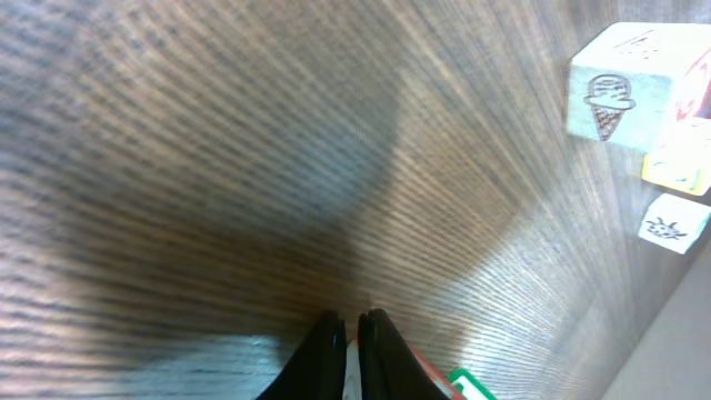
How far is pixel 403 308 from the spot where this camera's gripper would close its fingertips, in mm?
29

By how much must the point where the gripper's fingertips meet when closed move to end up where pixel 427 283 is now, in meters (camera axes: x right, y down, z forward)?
(0.024, -0.006, 0.027)

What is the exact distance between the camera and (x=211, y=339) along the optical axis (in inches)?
3.07

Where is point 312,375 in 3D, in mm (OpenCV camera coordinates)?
(-8, 30, 61)

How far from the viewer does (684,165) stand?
0.204 meters

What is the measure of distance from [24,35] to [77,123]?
11 mm

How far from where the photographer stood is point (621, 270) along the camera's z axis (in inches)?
12.24

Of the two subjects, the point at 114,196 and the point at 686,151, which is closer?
the point at 114,196

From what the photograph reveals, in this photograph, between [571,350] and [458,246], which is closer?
[458,246]

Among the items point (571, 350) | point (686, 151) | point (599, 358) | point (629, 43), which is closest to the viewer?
point (629, 43)

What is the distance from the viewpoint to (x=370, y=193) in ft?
0.292

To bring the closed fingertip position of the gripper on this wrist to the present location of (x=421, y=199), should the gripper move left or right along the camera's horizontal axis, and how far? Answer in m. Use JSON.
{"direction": "right", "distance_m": 0.019}

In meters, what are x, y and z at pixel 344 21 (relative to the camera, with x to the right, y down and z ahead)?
(-0.002, -0.034, 0.067)

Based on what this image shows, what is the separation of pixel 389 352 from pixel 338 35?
61mm

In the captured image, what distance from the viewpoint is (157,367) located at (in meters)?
0.073

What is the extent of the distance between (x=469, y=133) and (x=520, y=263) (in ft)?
0.292

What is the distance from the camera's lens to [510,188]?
0.131 m

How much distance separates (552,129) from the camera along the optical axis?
13.3 cm

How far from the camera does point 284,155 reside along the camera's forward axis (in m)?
0.071

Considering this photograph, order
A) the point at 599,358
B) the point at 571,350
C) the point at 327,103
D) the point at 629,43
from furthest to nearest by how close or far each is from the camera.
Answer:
the point at 599,358
the point at 571,350
the point at 629,43
the point at 327,103

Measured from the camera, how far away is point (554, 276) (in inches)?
8.01

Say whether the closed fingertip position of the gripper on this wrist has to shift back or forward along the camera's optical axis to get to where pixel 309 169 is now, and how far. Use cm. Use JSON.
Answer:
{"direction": "back", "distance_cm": 1.9}

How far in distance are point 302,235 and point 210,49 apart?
4.2 cm

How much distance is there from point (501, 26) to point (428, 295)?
0.086 metres

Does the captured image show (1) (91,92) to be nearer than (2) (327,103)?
Yes

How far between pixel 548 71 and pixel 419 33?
60 millimetres

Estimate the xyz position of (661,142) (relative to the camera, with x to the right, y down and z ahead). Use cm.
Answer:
(9.6, -1.8, 11.3)
